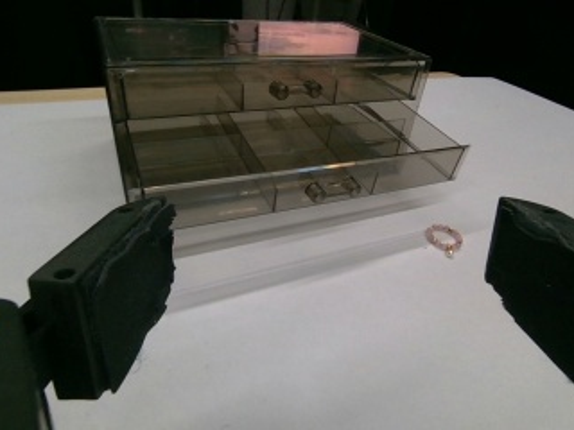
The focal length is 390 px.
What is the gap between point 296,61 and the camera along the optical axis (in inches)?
10.05

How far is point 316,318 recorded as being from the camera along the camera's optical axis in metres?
0.214

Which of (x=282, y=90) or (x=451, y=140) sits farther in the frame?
(x=451, y=140)

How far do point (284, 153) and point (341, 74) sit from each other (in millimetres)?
70

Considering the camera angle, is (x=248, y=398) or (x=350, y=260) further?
(x=350, y=260)

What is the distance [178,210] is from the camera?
0.685 ft

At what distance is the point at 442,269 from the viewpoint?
10.00 inches

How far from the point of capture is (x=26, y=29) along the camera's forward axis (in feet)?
4.709

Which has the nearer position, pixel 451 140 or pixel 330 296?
pixel 330 296

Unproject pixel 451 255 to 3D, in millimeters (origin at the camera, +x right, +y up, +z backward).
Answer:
(115, -28, -266)

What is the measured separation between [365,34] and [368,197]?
155 millimetres

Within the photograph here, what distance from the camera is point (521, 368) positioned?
0.645 ft

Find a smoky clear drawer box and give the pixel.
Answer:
[266, 117]

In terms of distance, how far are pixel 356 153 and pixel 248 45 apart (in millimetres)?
128

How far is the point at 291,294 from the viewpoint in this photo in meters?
0.227

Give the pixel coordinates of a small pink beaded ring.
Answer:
(443, 239)

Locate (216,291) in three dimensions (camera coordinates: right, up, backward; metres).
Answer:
(-0.040, -0.044, -0.224)

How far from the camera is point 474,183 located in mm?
351

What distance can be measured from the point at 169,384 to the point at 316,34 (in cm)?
31.1
